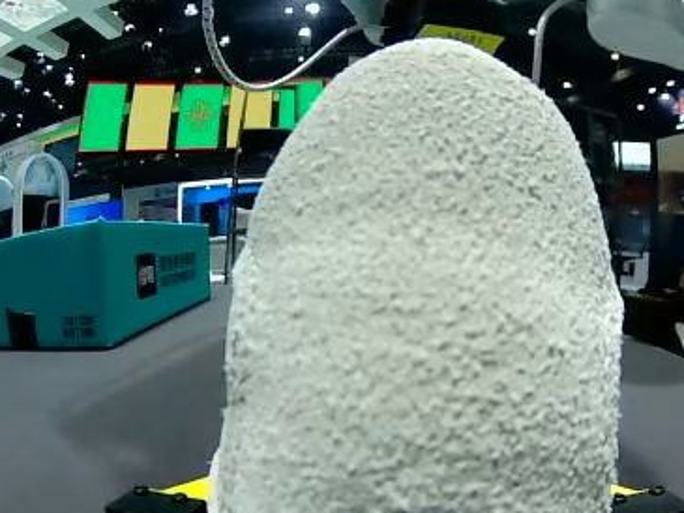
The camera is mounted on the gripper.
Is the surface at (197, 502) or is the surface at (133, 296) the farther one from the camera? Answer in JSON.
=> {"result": "surface at (133, 296)"}
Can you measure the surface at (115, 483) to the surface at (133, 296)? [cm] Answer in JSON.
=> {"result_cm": 34.0}
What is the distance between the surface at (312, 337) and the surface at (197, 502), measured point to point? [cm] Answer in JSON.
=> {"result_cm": 5.3}
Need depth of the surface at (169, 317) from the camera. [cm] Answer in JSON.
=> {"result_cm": 55.3}
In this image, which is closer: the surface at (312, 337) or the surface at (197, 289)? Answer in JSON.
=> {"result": "surface at (312, 337)"}
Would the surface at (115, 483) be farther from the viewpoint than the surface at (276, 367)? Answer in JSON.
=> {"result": true}
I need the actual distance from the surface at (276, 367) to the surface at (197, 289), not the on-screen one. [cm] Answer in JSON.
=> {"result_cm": 65.8}
